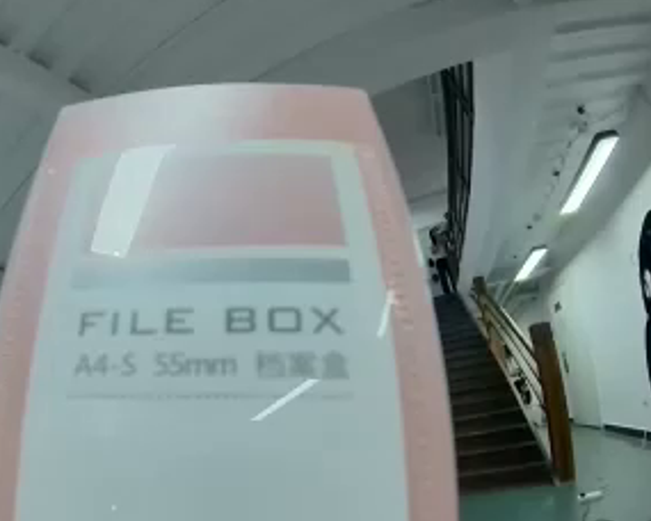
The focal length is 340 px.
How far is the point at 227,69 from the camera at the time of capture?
1.694 meters

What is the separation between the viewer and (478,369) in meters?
4.020

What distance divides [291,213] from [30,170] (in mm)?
2330

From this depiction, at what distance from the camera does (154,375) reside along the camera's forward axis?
0.169 ft

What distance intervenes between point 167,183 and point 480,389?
424.4 centimetres

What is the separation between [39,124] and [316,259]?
2103 mm

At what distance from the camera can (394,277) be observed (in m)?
0.075

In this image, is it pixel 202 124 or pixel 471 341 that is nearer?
pixel 202 124

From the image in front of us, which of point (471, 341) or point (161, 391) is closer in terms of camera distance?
point (161, 391)

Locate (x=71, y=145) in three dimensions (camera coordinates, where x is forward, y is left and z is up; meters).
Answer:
(0.076, 0.061, 0.035)

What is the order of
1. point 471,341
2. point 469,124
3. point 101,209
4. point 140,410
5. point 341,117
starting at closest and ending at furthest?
point 140,410 < point 101,209 < point 341,117 < point 469,124 < point 471,341

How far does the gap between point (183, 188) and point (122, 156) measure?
0.064 ft

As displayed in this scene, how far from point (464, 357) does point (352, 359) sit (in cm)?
477.6

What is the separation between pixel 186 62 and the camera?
1575 millimetres

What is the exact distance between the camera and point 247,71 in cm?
174.7

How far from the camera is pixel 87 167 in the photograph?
2.88 inches

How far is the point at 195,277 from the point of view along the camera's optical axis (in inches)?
2.51

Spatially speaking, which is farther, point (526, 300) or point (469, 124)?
point (526, 300)

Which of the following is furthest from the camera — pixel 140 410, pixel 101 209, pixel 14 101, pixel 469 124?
pixel 469 124

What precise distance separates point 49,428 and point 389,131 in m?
6.133

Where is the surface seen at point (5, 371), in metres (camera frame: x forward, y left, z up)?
(0.044, 0.059, -0.017)

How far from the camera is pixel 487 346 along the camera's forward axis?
4389mm

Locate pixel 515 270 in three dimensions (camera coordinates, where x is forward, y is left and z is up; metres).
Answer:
(4.852, -2.585, -0.019)
